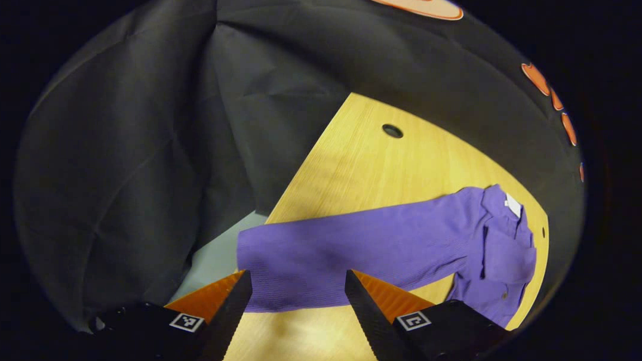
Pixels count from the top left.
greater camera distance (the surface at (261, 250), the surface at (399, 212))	The surface at (399, 212).
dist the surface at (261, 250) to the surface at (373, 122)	430 mm.
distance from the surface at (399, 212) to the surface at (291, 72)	544 mm.
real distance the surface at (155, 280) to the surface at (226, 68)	893 mm.
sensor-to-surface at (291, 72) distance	517 mm.
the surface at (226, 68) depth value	446 mm.
